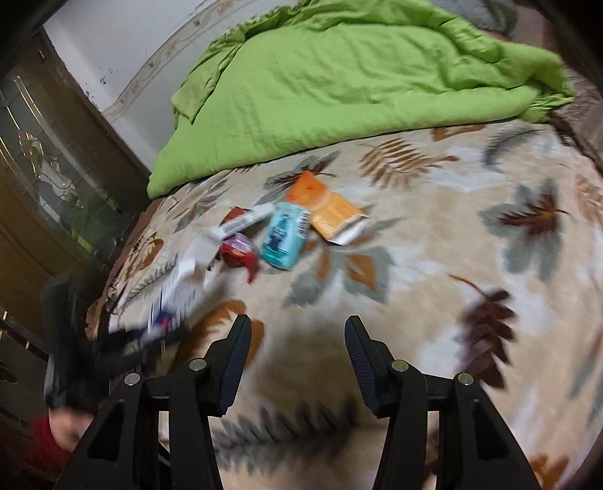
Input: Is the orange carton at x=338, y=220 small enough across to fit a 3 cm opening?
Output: Nope.
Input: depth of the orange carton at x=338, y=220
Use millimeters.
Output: Roughly 251 mm.
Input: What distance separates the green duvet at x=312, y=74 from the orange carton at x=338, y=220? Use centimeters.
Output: 40.3 cm or so.
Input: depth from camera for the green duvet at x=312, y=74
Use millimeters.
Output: The green duvet at x=312, y=74 sits about 396 mm away.
